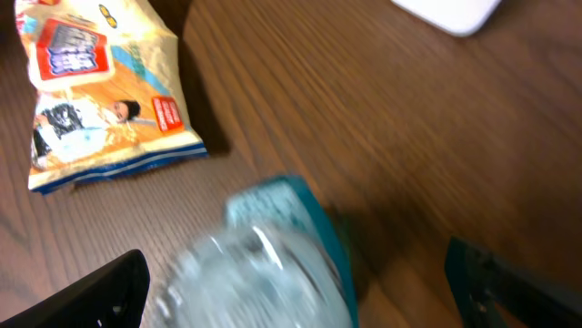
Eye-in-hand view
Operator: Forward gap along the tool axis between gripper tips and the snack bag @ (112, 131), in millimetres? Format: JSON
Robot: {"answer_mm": 120}
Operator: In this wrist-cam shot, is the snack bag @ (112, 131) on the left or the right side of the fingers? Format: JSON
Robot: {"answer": "left"}
